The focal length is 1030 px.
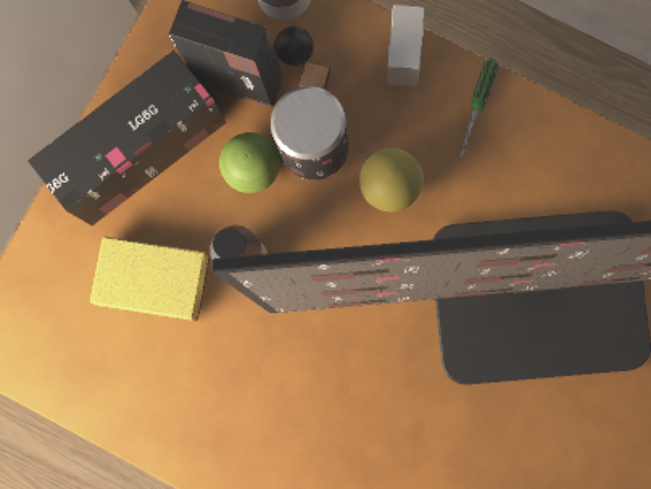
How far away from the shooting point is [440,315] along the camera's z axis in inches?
42.53

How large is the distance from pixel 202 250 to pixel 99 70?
2.585 feet

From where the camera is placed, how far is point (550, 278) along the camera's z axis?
33.06 inches

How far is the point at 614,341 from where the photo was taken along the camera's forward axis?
106.7 centimetres

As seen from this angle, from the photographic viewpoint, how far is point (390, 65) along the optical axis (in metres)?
1.067

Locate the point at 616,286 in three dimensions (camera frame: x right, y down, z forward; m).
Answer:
(0.306, 0.044, 1.075)

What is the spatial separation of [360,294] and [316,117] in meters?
0.242

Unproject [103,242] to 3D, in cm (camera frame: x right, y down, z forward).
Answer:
(-23.1, -0.2, 108.8)

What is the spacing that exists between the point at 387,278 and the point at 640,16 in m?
1.067

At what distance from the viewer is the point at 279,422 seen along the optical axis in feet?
3.555

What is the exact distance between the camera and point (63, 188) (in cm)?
103.1

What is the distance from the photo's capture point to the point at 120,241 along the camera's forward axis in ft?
3.567

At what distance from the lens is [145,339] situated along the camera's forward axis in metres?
1.103

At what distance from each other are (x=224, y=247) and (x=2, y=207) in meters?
0.852

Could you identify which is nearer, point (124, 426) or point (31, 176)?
point (124, 426)

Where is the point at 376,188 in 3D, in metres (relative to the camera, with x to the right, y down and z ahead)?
(0.052, -0.058, 1.053)

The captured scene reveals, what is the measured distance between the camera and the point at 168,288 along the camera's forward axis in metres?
1.078

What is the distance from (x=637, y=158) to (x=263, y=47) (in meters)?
0.423

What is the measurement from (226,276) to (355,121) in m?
0.503
